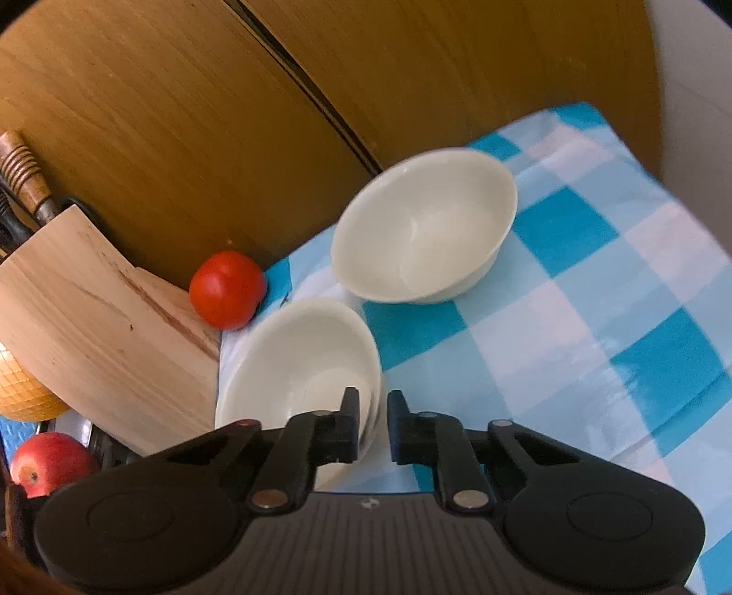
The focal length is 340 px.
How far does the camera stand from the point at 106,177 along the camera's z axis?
0.21 m

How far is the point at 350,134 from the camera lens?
0.828 feet

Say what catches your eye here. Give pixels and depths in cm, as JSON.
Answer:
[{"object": "tomato", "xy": [228, 289], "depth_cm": 26.3}]

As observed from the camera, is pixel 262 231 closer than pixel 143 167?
No

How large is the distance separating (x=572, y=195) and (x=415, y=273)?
120 millimetres

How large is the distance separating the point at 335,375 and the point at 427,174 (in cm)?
14.0

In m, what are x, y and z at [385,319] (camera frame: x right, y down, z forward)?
(0.012, 0.014, 0.215)

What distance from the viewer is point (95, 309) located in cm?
19.0

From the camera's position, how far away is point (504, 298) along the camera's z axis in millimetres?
179

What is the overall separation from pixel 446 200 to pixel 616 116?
0.837 feet

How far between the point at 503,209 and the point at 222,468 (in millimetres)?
165

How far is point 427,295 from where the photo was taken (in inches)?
6.10

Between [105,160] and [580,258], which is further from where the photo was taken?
[105,160]

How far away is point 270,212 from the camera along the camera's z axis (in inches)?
11.23

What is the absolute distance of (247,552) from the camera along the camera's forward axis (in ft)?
0.13

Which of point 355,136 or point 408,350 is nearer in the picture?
point 408,350

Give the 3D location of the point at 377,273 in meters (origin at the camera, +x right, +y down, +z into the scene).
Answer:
(0.007, -0.015, 0.209)

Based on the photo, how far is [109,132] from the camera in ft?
0.62
